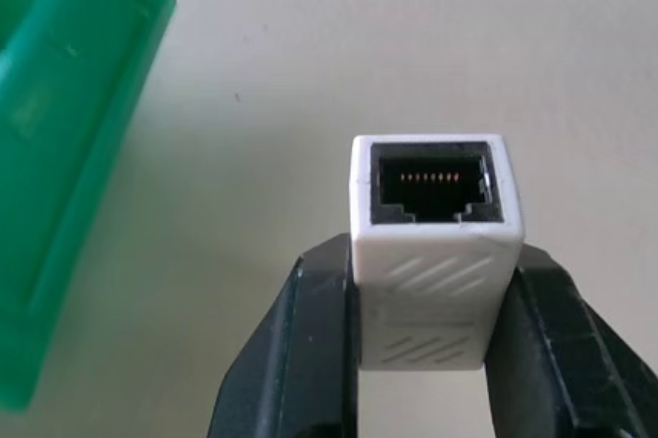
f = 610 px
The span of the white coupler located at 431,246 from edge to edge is 0.8 inches.
